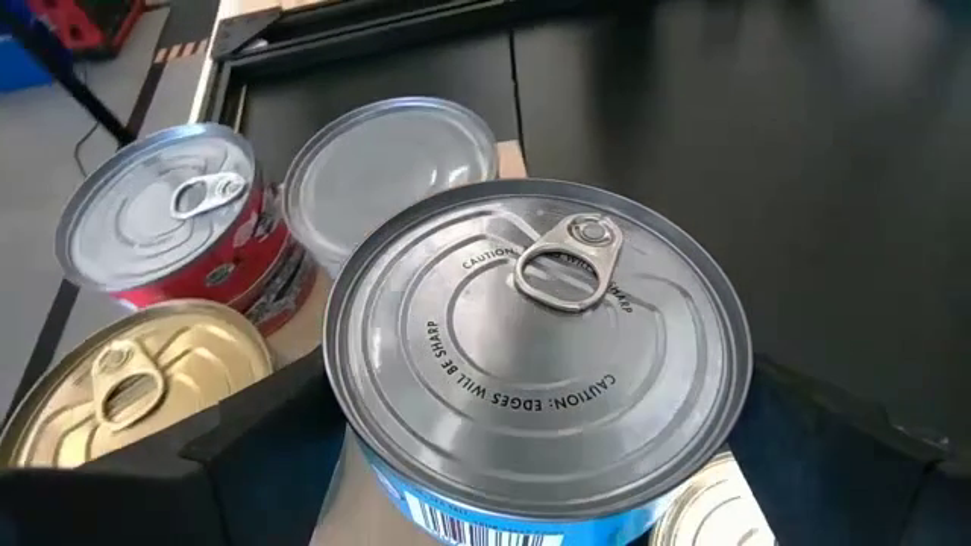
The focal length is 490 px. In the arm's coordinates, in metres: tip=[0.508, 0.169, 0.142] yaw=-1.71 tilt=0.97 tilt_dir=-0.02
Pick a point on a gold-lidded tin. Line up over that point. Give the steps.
Gold-lidded tin: pixel (123, 396)
Where the gripper would land: (535, 363)
Gap right in the picture ≈ -0.140 m
Gap up in the picture ≈ 0.013 m (measured parallel to the ground, though from here the point appears below the landing spot)
Picture right, in the arm's axes = (cos(yaw), sin(yaw)) = (cos(-1.71), sin(-1.71)) = (-0.139, -0.990)
Picture up, in the arm's axes = (-sin(yaw), cos(yaw)) = (0.990, -0.139)
Move = gap right * picture right + gap up * picture up = -0.140 * (-0.139, -0.990) + 0.013 * (0.990, -0.139) = (0.032, 0.137) m
New position = tip + move = (0.508, 0.169) + (0.032, 0.137) = (0.540, 0.306) m
Length of the move = sqrt(0.032^2 + 0.137^2) = 0.141 m
Already lined up (within 0.02 m)? 0.141 >= 0.02, so no
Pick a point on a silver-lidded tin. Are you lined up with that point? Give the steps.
Silver-lidded tin: pixel (540, 349)
Where the gripper would land: (535, 363)
Gap right in the picture ≈ 0.003 m
Gap up in the picture ≈ -0.006 m (measured parallel to the ground, though from here the point appears above the landing spot)
Picture right, in the arm's axes = (cos(yaw), sin(yaw)) = (cos(-1.71), sin(-1.71)) = (-0.139, -0.990)
Picture up, in the arm's axes = (-sin(yaw), cos(yaw)) = (0.990, -0.139)
Move = gap right * picture right + gap up * picture up = 0.003 * (-0.139, -0.990) + (-0.006) * (0.990, -0.139) = (-0.006, -0.002) m
New position = tip + move = (0.508, 0.169) + (-0.006, -0.002) = (0.502, 0.167) m
Length of the move = sqrt((-0.006)^2 + (-0.002)^2) = 0.006 m
Lined up (within 0.02 m)? 0.006 < 0.02, so yes
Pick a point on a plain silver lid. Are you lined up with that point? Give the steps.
Plain silver lid: pixel (386, 160)
Where the gripper would land: (535, 363)
Gap right in the picture ≈ -0.058 m
Gap up in the picture ≈ 0.106 m
Picture right, in the arm's axes = (cos(yaw), sin(yaw)) = (cos(-1.71), sin(-1.71)) = (-0.139, -0.990)
Picture up, in the arm's axes = (-sin(yaw), cos(yaw)) = (0.990, -0.139)
Move = gap right * picture right + gap up * picture up = -0.058 * (-0.139, -0.990) + 0.106 * (0.990, -0.139) = (0.113, 0.043) m
New position = tip + move = (0.508, 0.169) + (0.113, 0.043) = (0.621, 0.212) m
Length of the move = sqrt(0.113^2 + 0.043^2) = 0.121 m
Lined up (within 0.02 m)? 0.121 >= 0.02, so no
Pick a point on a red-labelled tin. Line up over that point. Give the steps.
Red-labelled tin: pixel (160, 205)
Where the gripper would land: (535, 363)
Gap right in the picture ≈ -0.156 m
Gap up in the picture ≈ 0.094 m
Picture right, in the arm's axes = (cos(yaw), sin(yaw)) = (cos(-1.71), sin(-1.71)) = (-0.139, -0.990)
Picture up, in the arm's axes = (-sin(yaw), cos(yaw)) = (0.990, -0.139)
Move = gap right * picture right + gap up * picture up = -0.156 * (-0.139, -0.990) + 0.094 * (0.990, -0.139) = (0.115, 0.141) m
New position = tip + move = (0.508, 0.169) + (0.115, 0.141) = (0.623, 0.310) m
Length of the move = sqrt(0.115^2 + 0.141^2) = 0.182 m
Already lined up (within 0.02 m)? 0.182 >= 0.02, so no
